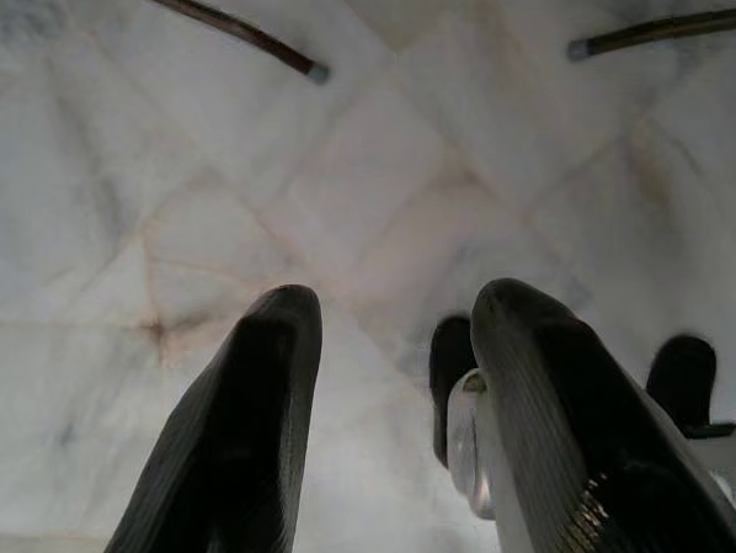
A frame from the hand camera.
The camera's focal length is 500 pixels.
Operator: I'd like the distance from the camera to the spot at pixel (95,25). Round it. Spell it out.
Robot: seventy-eight centimetres
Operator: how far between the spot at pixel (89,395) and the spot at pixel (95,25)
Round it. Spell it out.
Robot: fifty-seven centimetres
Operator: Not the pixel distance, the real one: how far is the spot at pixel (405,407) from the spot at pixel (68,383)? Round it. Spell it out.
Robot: fifty-one centimetres
